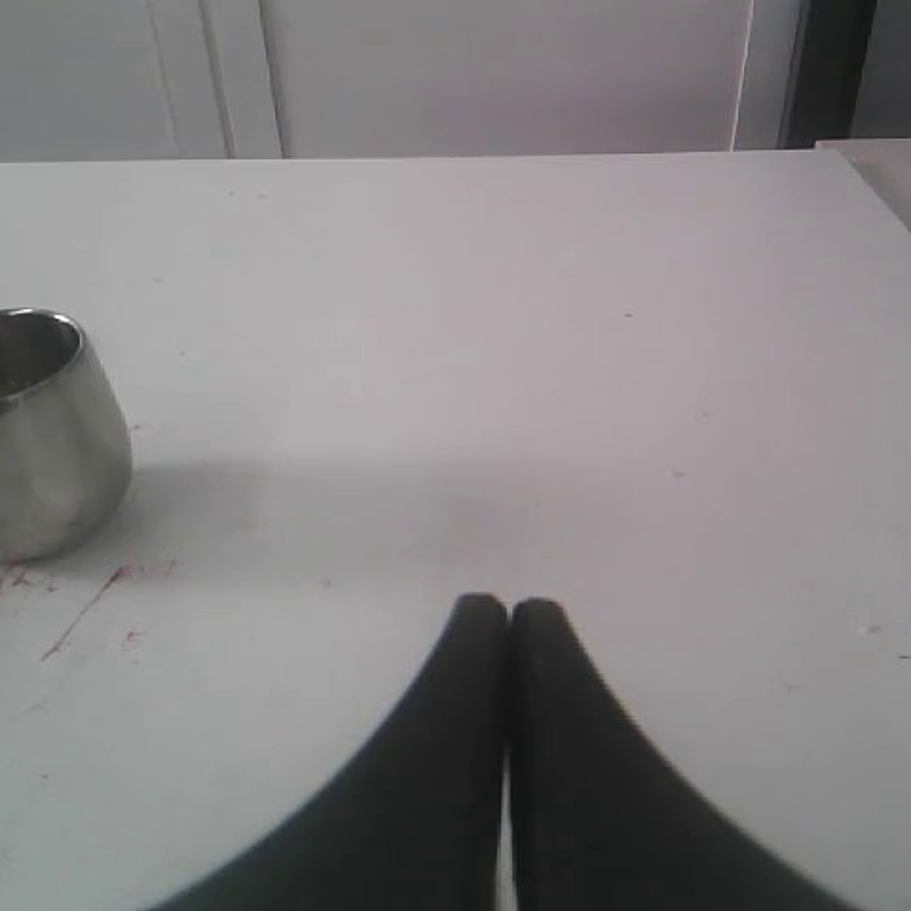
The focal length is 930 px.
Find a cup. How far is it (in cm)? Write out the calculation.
Position in the image: (16, 435)
Edges: (18, 310), (18, 560)
Size in pixels = 560 - 310 = 250 px
Actual size ≈ 9.8 cm
Distance = focal length * actual size / size in pixels = 930 * 9.8 / 250 = 36.5 cm
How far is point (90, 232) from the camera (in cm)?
63.9
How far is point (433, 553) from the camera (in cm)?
37.6
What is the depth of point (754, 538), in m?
0.378
